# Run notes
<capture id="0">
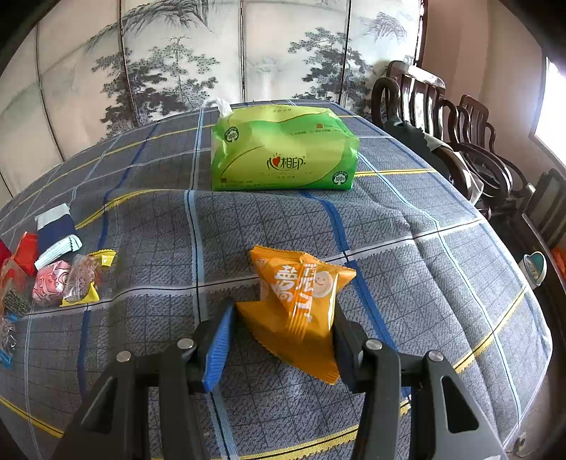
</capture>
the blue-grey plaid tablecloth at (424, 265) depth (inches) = 5.7
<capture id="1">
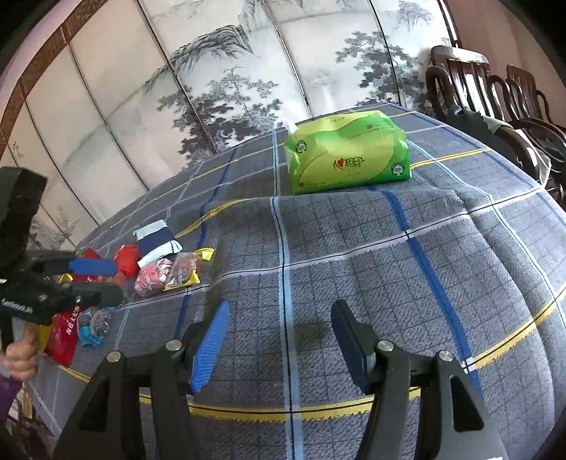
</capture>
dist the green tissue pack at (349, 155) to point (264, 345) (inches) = 7.1
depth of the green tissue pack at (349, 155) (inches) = 7.4
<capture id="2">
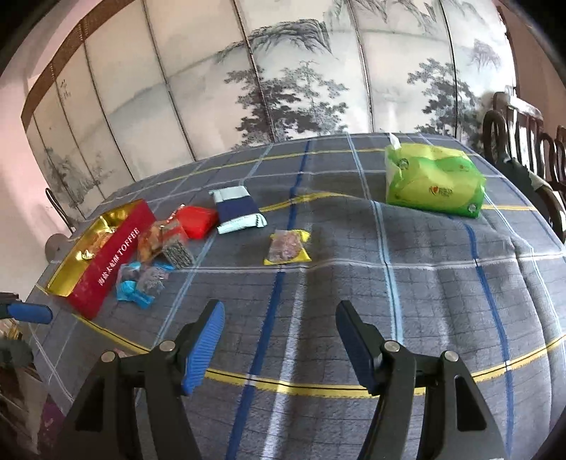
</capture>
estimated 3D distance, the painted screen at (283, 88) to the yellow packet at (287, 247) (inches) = 35.7
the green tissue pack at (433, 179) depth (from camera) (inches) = 7.6
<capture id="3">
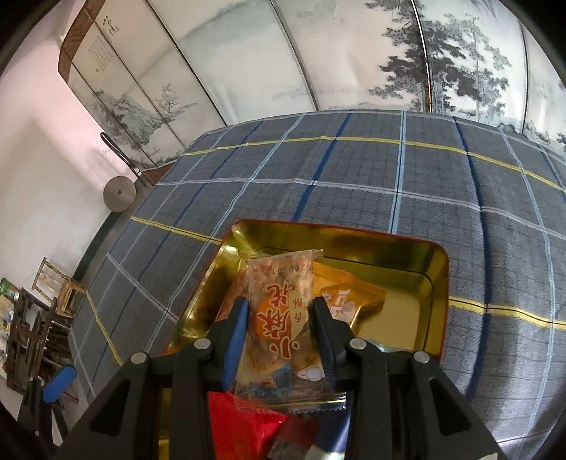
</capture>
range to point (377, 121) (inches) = 11.7
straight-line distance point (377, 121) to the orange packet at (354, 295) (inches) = 12.2
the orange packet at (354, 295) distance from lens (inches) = 5.5
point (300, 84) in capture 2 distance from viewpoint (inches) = 30.2
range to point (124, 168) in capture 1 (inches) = 36.8
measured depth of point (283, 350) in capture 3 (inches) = 4.0
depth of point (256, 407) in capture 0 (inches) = 3.4
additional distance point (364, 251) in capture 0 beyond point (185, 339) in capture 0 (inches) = 3.0
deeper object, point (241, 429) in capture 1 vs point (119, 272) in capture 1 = point (119, 272) in capture 1
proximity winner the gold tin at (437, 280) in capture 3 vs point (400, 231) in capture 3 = gold tin at (437, 280) in capture 3
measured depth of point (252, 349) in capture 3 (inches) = 4.1
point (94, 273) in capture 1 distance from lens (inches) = 6.5
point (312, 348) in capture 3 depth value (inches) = 3.9
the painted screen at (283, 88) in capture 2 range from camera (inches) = 30.9
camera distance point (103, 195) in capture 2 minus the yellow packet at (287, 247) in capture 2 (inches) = 43.5
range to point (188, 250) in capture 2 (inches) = 9.3
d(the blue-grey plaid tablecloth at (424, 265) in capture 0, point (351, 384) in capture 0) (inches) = 5.0
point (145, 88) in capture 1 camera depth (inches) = 26.1
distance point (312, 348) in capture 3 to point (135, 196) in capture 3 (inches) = 117.9
